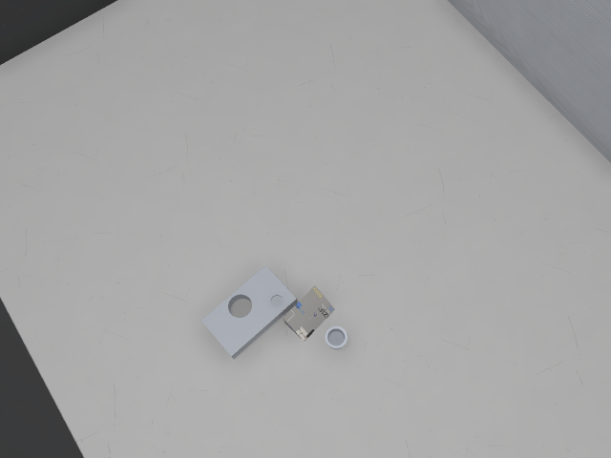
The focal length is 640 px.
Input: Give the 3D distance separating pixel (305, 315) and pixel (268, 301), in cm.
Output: 7 centimetres
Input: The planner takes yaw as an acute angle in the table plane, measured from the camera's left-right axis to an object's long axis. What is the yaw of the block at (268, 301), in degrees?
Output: 42°
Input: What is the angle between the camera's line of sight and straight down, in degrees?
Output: 22°
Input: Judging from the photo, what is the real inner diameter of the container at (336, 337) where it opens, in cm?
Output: 3 centimetres
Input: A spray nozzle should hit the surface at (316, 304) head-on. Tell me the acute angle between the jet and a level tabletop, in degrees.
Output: 52°
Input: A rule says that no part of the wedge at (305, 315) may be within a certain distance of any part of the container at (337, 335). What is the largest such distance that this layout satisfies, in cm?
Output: 2 centimetres
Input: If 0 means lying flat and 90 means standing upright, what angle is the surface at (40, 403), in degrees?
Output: 90°
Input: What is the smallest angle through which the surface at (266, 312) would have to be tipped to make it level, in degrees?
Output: 0°
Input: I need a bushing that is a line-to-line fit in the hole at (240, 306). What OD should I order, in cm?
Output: 4 centimetres
